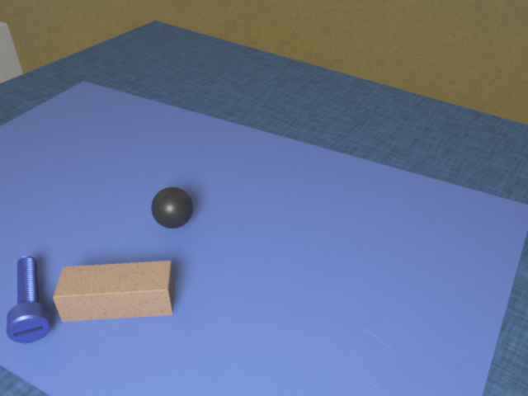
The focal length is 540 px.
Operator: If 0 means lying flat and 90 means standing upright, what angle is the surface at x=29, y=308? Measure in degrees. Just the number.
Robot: 18
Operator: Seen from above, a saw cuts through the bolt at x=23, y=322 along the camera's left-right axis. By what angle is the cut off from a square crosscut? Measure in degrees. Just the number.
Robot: 19
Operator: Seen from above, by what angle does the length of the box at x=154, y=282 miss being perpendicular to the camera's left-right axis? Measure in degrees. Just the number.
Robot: 87
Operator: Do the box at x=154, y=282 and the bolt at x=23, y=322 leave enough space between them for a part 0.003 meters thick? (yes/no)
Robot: yes
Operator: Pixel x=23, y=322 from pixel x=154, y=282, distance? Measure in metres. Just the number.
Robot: 0.099
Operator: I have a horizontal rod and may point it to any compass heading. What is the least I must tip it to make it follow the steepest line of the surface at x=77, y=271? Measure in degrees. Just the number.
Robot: 0
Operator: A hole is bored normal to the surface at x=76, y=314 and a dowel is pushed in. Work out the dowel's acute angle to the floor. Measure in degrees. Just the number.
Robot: 0
